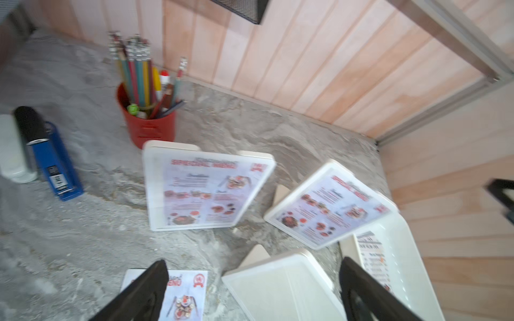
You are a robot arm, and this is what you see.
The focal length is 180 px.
<question>If a vertical line swept across the image from right to left, which would it hit last: the red pencil cup at column 150, row 122 or the blue stapler at column 56, row 166?
(A) the red pencil cup (B) the blue stapler</question>
<answer>(B)</answer>
<question>From the camera's view, to sweep the blue stapler at column 56, row 166 away from the gripper, do you sweep to the left?
(A) yes (B) no</question>
<answer>(A)</answer>
